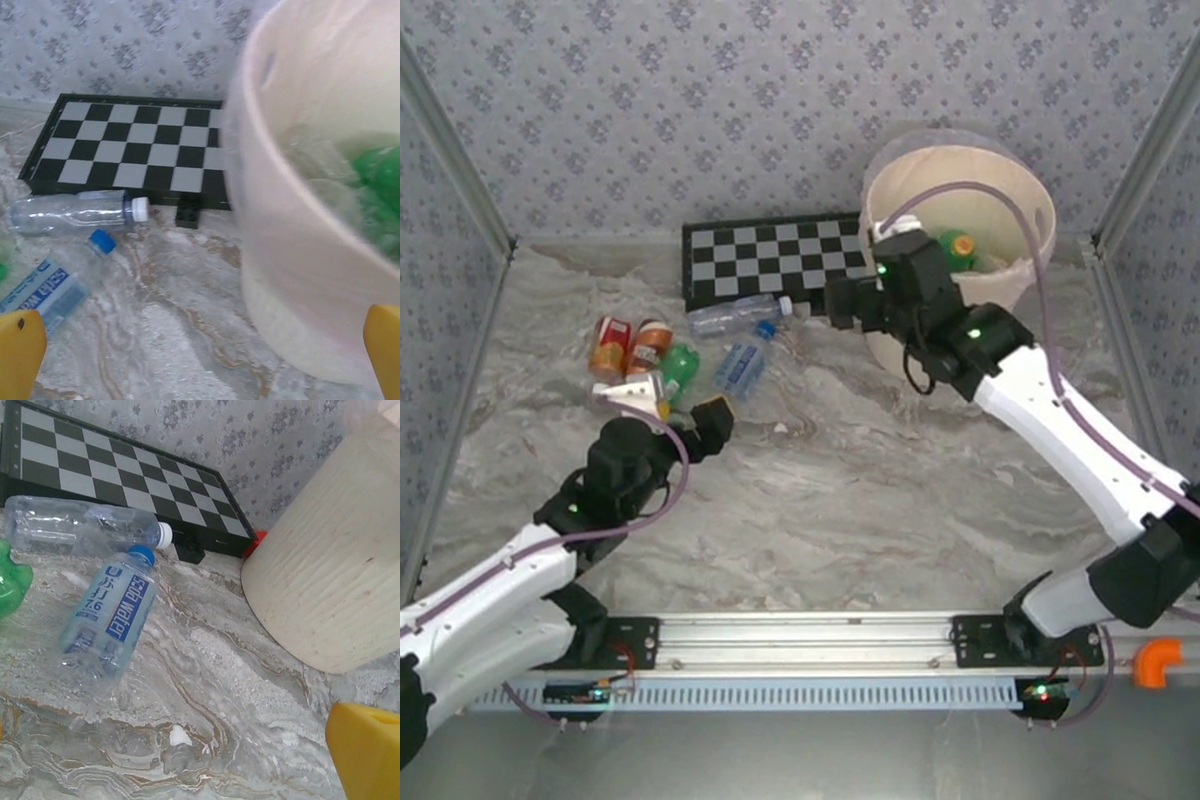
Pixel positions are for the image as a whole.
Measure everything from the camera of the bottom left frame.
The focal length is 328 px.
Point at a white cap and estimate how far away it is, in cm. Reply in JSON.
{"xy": [166, 534], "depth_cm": 38.8}
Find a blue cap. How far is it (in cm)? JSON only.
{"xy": [142, 551], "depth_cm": 34.5}
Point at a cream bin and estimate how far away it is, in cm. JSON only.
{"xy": [335, 583], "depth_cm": 35.6}
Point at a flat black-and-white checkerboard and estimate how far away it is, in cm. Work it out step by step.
Pixel: (119, 470)
Opposite edges: (0, 450), (248, 523)
Size in pixels = sqrt((248 - 0)^2 + (523 - 450)^2) = 259 px
True size ≈ 35.4 cm
Distance from the camera = focal length * true size / size in pixels = 328 * 35.4 / 259 = 44.8 cm
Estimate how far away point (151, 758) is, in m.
0.257
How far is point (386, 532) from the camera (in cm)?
30.8
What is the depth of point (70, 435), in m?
0.430
